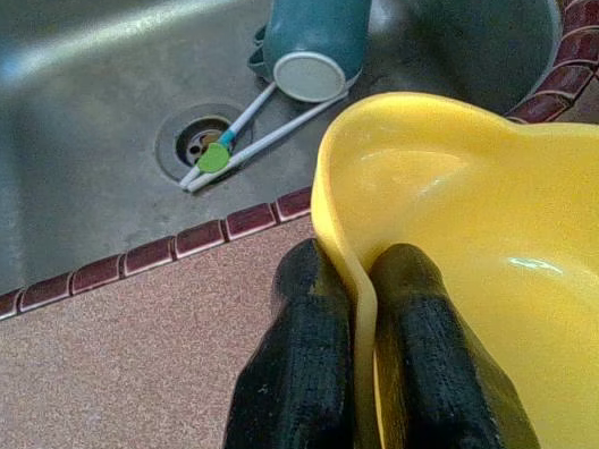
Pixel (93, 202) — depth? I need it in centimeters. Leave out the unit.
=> 37.9
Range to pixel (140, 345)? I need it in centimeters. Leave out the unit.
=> 15.4
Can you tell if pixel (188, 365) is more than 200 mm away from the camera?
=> no
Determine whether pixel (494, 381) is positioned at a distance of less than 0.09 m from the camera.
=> yes
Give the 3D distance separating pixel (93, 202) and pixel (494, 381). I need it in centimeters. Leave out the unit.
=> 37.4
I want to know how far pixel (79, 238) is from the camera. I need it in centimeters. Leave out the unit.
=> 36.0
